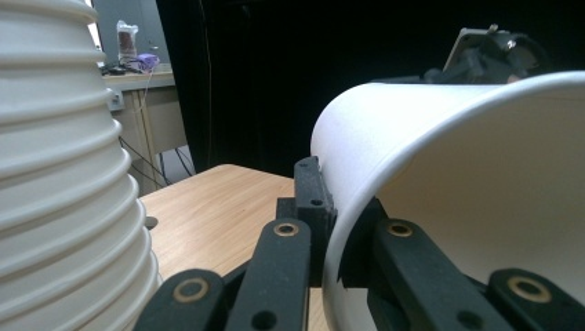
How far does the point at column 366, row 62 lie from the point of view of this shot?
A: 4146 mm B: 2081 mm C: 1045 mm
C
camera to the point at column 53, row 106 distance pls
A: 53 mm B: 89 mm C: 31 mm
B
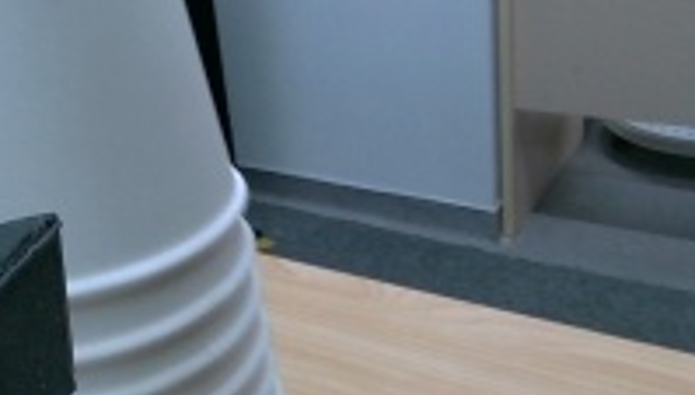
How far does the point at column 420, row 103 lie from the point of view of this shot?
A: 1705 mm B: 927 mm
A
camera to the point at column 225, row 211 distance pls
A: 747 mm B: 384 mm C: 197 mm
C
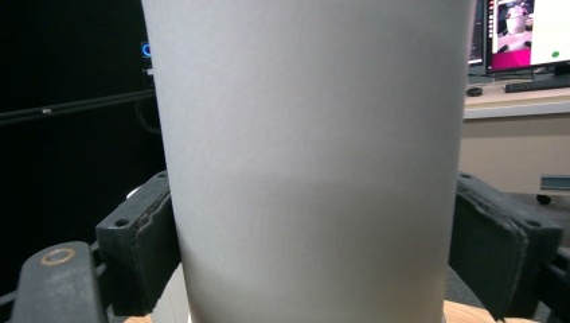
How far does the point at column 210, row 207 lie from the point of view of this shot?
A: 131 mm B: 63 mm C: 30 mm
B
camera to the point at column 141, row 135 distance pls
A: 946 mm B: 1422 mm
B
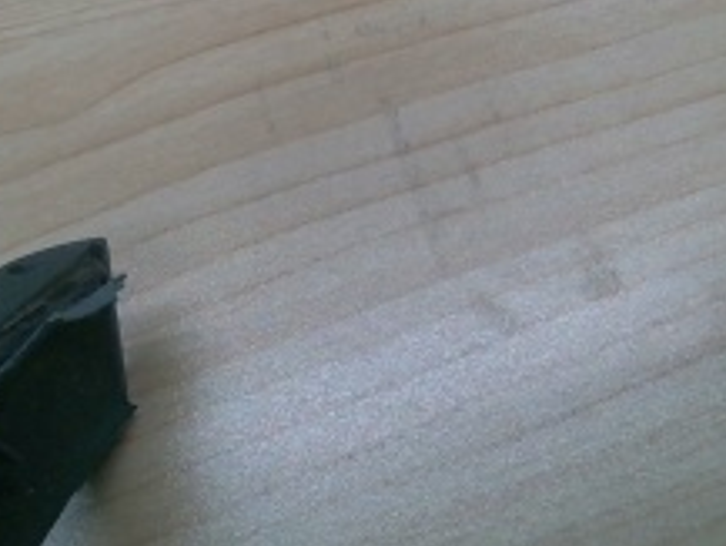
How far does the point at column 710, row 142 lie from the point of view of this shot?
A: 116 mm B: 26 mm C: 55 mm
A
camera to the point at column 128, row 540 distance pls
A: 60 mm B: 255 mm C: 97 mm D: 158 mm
C
